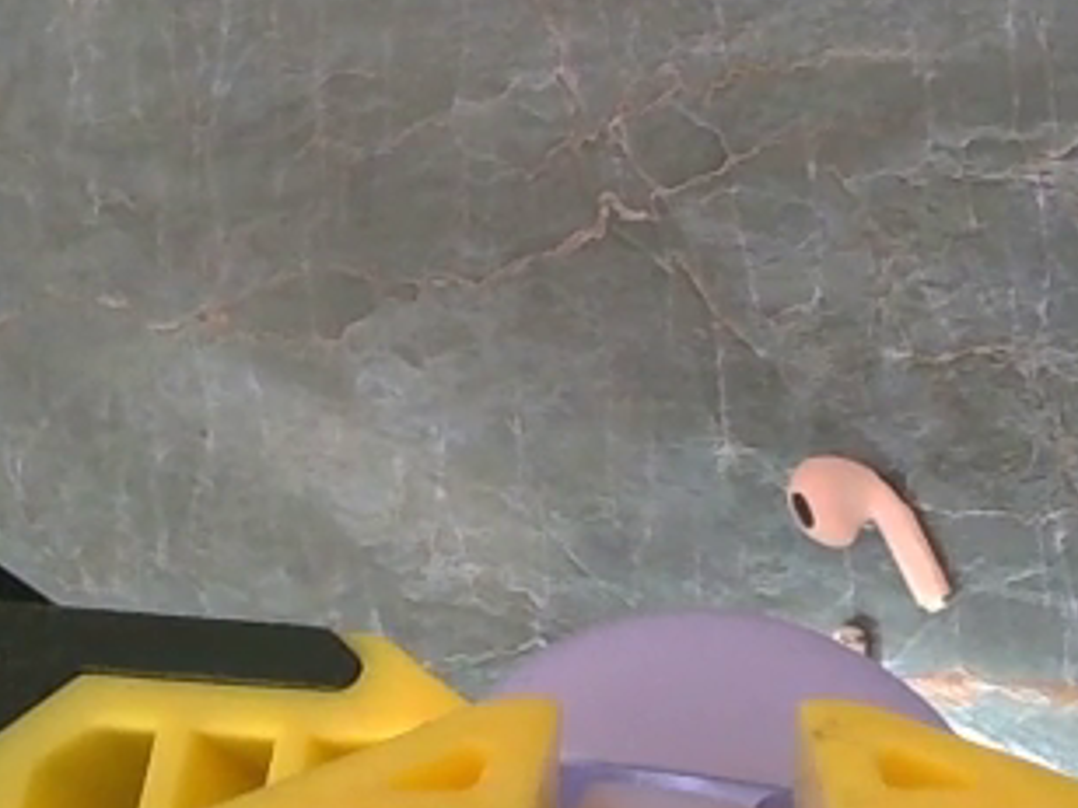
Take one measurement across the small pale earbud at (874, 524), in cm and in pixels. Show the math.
Real span ≈ 2.9 cm
Edge pixels: (796, 476), (942, 566)
Span in the image = √((942 − 796)² + (566 − 476)²) = 172 px
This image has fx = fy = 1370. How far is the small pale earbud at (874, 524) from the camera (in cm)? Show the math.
Depth = focal length × real span / span in the image = 1370 × 2.9 / 172 = 23.1 cm
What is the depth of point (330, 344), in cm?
31.5
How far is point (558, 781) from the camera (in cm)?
8.4
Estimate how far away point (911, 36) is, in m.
0.23
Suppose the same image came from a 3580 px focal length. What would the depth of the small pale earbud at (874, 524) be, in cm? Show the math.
Depth = focal length × real span / span in the image = 3580 × 2.9 / 172 = 60.4 cm
